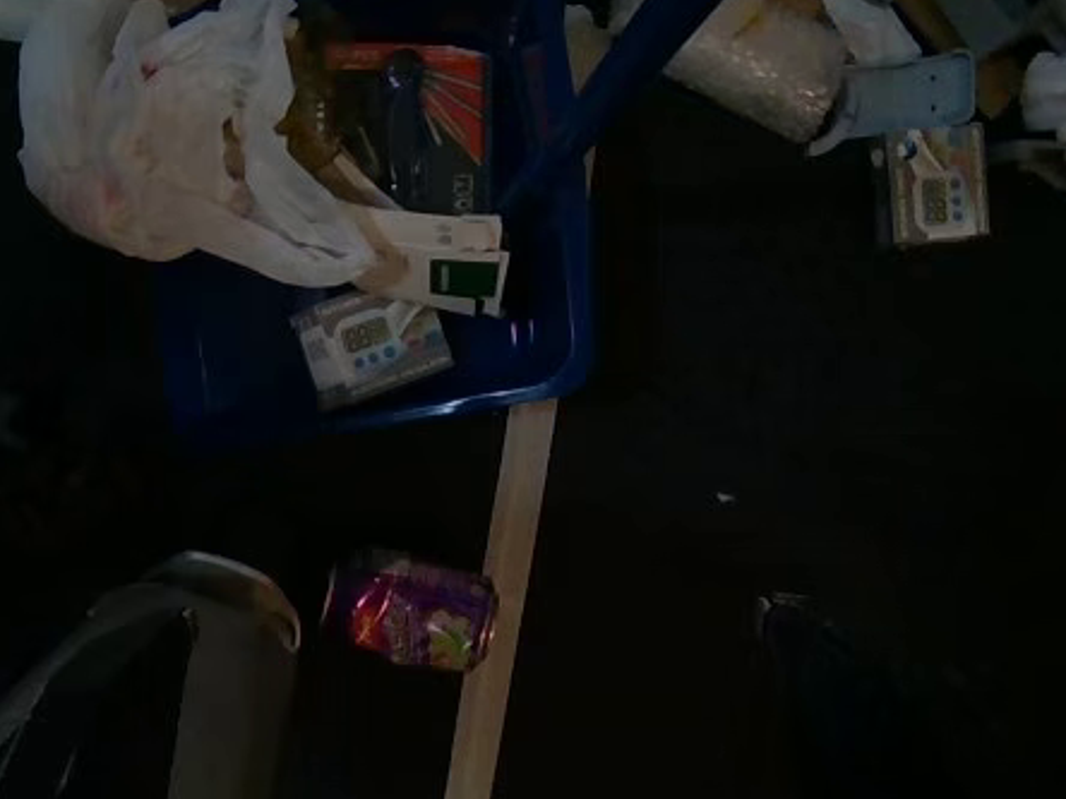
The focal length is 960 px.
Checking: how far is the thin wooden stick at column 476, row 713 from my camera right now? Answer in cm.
63.8 cm
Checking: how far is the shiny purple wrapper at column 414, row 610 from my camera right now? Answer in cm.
58.4 cm
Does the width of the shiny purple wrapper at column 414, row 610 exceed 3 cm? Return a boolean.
true
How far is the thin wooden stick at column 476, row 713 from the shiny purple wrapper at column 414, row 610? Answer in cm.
10.5 cm
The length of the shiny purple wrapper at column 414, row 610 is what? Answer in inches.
4.1 in
